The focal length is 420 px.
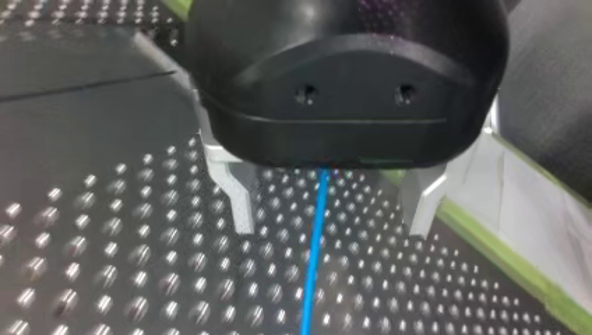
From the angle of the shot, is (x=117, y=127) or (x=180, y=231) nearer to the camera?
(x=180, y=231)

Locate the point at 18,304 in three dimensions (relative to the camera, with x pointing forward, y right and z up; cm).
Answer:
(15.9, -10.6, -4.7)

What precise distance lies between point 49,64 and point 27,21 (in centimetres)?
4.7

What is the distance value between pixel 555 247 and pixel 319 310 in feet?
1.36

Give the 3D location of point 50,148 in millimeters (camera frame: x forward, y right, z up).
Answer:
(218, -128, 16)

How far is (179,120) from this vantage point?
0.29m

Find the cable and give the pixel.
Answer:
(313, 272)

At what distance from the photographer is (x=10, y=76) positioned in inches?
9.41

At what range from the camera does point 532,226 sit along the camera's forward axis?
1.732ft

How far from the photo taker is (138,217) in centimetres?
21.5

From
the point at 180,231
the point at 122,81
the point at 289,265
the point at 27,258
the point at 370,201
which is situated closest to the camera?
the point at 27,258

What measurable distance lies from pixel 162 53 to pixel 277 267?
202mm

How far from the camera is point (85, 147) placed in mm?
230

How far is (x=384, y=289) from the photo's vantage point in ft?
0.88

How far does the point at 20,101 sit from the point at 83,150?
45 millimetres

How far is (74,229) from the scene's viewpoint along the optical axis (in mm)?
193

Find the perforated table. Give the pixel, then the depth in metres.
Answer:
(105, 279), 0.183 metres

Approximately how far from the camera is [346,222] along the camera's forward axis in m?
0.30

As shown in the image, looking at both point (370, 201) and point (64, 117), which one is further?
point (370, 201)
